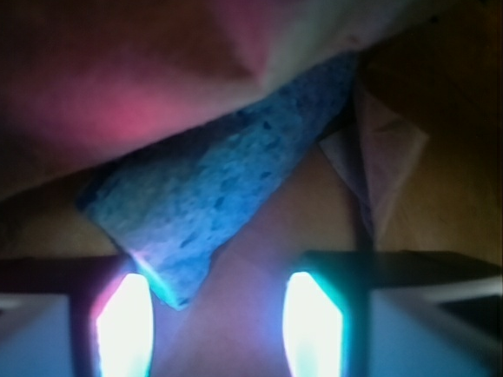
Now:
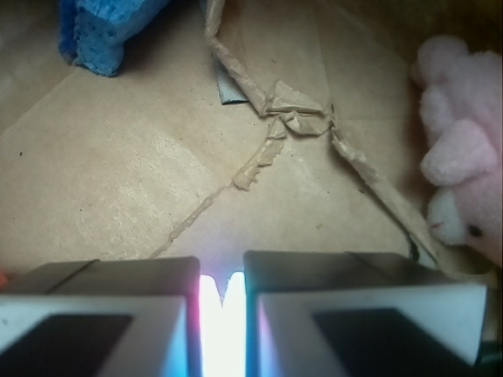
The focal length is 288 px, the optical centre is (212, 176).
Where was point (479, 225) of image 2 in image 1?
out of view
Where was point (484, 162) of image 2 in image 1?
out of view
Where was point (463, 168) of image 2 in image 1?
out of view
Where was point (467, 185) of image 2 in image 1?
out of view
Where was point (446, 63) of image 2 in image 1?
out of view
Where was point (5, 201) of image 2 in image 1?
out of view
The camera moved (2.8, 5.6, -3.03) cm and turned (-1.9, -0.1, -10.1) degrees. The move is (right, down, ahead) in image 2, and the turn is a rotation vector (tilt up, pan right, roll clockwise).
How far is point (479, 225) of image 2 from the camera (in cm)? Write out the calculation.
In image 1: out of view, so can't triangulate
Estimated depth ≈ 6.8 cm
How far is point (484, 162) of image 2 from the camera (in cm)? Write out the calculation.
In image 1: out of view, so can't triangulate
Estimated depth ≈ 6.5 cm
